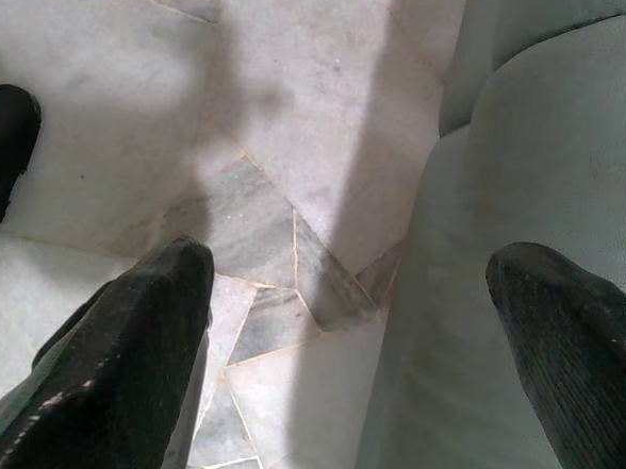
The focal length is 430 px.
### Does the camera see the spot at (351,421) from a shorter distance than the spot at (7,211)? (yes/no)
No.

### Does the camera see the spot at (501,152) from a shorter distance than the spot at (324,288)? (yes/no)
Yes.

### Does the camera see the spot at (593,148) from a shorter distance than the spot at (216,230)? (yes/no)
Yes.

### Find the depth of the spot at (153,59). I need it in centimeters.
61.0 cm.

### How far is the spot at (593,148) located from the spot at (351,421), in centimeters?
57.8 cm.

